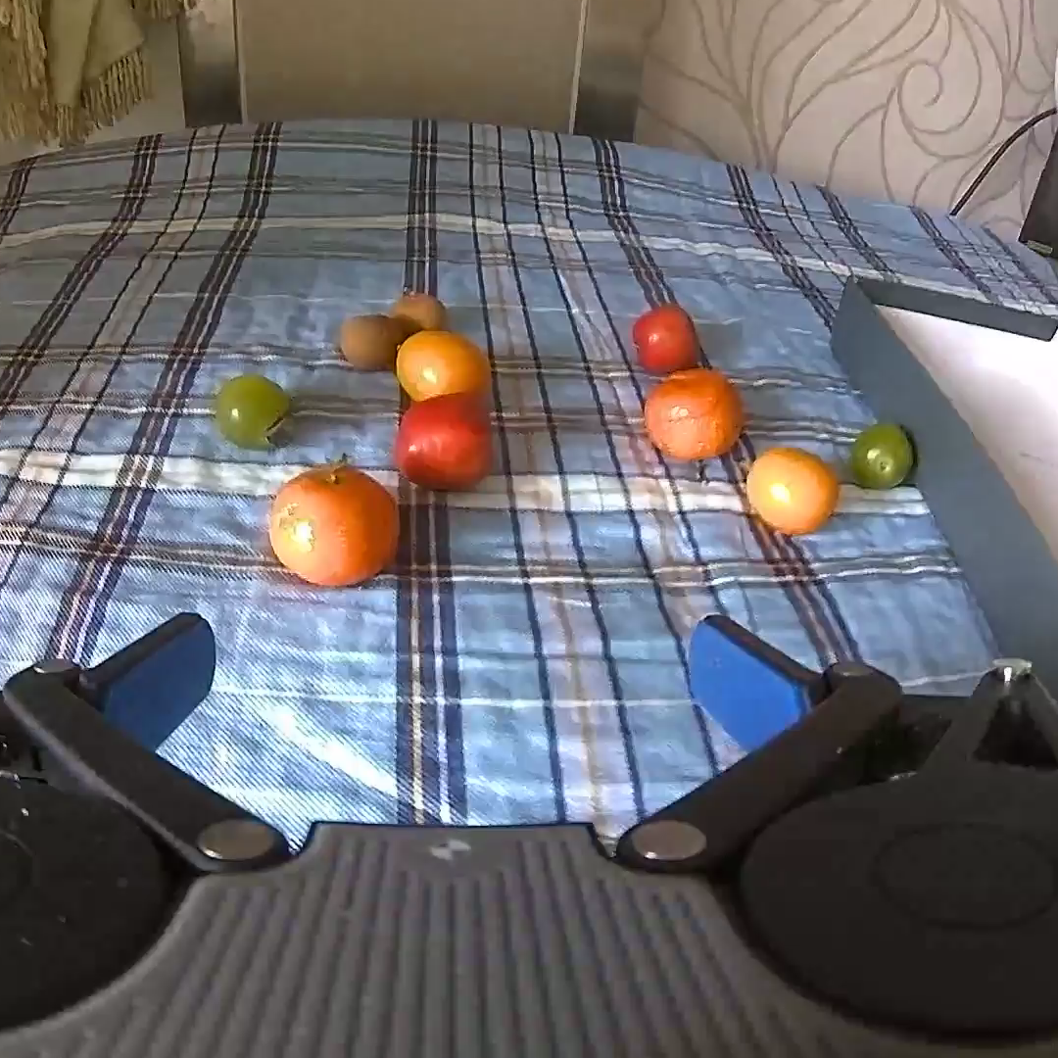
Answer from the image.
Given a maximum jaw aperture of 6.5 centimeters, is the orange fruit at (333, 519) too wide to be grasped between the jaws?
no

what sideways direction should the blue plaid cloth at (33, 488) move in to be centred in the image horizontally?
right

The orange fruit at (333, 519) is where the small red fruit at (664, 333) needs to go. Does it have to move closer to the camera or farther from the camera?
closer

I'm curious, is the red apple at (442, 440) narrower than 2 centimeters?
no

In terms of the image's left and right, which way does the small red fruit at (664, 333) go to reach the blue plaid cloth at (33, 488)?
left

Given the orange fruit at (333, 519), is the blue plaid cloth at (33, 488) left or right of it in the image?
left

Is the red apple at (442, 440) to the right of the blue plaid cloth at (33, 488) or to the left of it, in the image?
right

